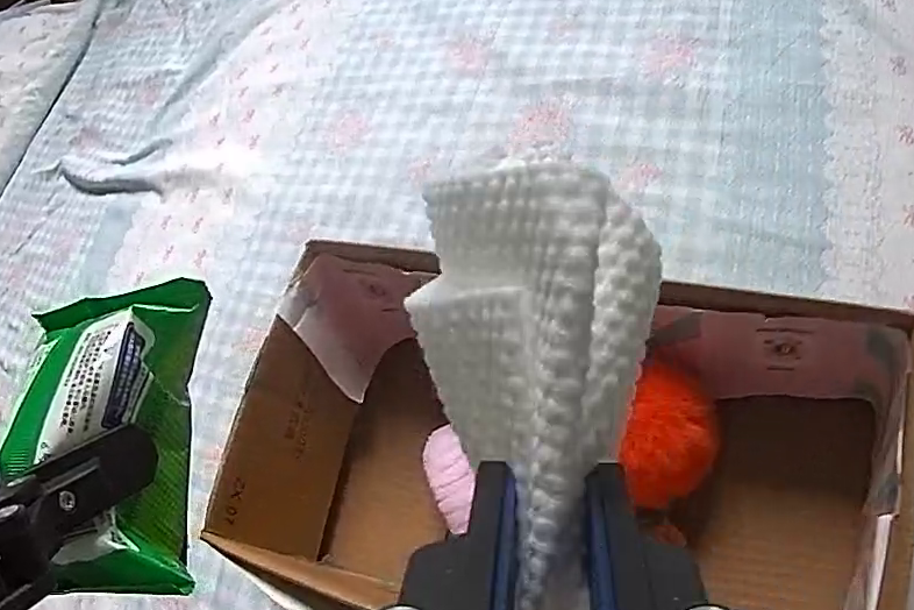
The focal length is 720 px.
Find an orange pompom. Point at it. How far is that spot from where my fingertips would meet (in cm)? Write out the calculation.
Where the fingertips would meet: at (548, 502), depth: about 12.9 cm
Orange pompom: at (669, 442), depth: about 31.6 cm
Ahead = object depth - fingertip depth = 31.6 - 12.9 = 18.7 cm
Right of the fingertips: about 5.6 cm
Down from the fingertips: about 2.5 cm
Total distance = sqrt(ahead^2 + right^2 + down^2) = sqrt(18.7^2 + 5.6^2 + 2.5^2) = 19.7 cm
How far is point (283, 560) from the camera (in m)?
0.321
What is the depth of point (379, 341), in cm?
42.8
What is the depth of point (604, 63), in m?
0.506
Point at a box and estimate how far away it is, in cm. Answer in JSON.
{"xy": [798, 526], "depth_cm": 33.0}
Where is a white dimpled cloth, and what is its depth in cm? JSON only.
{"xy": [565, 300], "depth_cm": 11.9}
